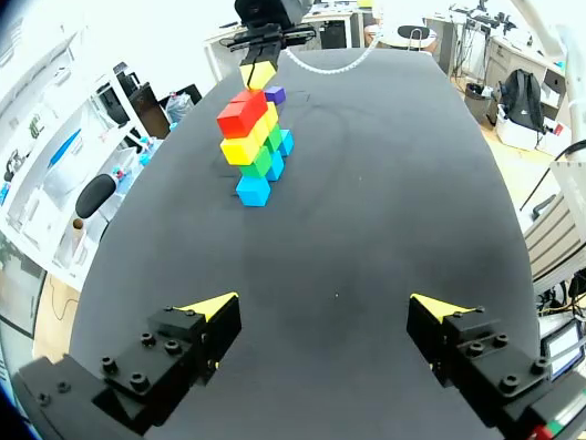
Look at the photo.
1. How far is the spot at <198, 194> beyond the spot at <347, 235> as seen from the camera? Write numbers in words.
Nine centimetres
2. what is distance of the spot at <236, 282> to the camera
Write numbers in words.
Twenty-five centimetres
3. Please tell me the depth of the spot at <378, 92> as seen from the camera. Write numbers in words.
Forty-one centimetres
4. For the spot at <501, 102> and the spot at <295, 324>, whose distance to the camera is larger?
The spot at <501, 102>
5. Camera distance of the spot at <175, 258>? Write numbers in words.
Twenty-eight centimetres
